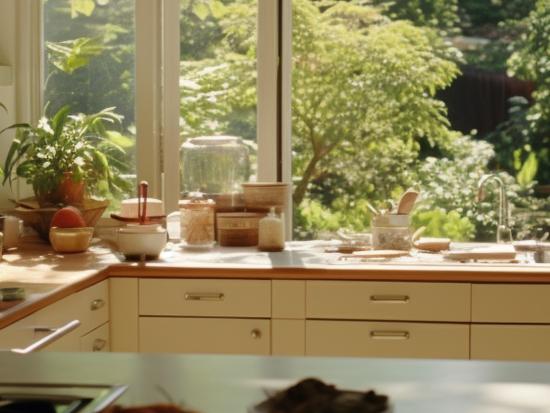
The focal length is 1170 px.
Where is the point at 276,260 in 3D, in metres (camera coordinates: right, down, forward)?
(0.01, 0.19, 4.17)

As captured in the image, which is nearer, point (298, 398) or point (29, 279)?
point (298, 398)

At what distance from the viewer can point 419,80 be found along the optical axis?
9469 mm

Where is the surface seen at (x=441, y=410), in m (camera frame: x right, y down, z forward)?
(0.24, 0.29, 1.71)

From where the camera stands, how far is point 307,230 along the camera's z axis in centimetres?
946

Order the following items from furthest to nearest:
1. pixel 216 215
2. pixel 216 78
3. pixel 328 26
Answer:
pixel 328 26 > pixel 216 78 > pixel 216 215

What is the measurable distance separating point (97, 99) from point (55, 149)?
1.13 feet

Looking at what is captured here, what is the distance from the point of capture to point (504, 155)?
966cm

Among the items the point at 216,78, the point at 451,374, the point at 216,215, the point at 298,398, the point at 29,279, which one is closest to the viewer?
the point at 298,398

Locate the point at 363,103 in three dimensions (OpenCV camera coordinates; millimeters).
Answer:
(716, -828, 9414)

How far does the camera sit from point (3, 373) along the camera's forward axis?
1904mm

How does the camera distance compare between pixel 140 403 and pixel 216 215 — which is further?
pixel 216 215

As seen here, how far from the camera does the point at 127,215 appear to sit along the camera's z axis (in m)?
4.43

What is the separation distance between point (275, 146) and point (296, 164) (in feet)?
15.9

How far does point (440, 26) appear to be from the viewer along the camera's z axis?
974 centimetres

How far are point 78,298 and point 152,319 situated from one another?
0.41 metres

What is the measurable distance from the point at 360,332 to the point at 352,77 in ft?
18.2

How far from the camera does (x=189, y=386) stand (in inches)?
73.4

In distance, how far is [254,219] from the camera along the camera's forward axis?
4.47 metres

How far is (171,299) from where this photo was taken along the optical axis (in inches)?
160

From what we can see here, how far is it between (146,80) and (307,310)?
1.24m

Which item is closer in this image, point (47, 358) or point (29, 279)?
point (47, 358)

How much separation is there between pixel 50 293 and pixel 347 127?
242 inches
